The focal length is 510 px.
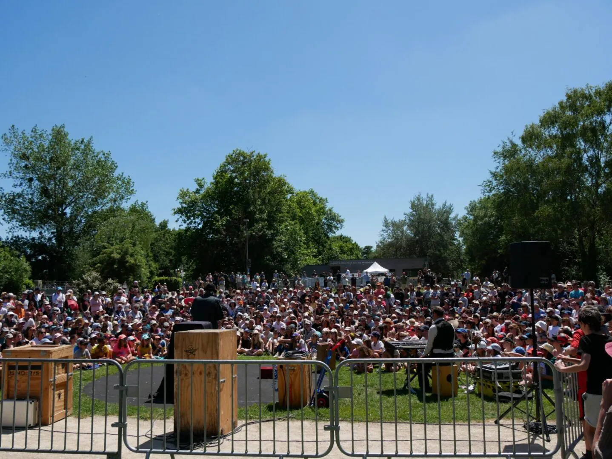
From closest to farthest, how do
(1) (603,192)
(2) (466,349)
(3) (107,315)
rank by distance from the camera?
(2) (466,349) < (3) (107,315) < (1) (603,192)

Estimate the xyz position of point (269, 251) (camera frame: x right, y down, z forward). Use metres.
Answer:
(-3.17, 1.95, 44.41)

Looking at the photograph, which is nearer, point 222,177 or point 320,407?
point 320,407

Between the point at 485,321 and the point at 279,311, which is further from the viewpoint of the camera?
the point at 279,311

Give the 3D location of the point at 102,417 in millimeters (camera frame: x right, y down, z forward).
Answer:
(-2746, 2545, 6883)

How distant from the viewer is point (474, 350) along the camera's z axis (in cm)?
1070

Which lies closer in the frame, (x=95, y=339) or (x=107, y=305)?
(x=95, y=339)

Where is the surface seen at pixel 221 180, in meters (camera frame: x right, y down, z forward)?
(-7.55, -4.38, 45.75)

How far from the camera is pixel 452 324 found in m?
9.47

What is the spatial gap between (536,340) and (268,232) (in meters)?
37.9

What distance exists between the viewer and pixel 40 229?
4297cm

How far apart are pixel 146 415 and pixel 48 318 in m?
13.7

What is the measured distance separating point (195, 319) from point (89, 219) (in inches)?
1580

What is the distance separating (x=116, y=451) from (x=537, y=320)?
1141cm

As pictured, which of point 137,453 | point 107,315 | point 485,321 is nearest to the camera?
point 137,453

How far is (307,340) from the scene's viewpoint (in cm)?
1400

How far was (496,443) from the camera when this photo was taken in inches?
217

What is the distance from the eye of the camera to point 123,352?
39.3 ft

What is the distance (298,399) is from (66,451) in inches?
133

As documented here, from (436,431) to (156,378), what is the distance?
587cm

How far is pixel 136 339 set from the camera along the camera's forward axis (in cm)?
1369

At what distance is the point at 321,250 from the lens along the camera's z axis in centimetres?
7006

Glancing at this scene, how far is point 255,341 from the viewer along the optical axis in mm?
15008
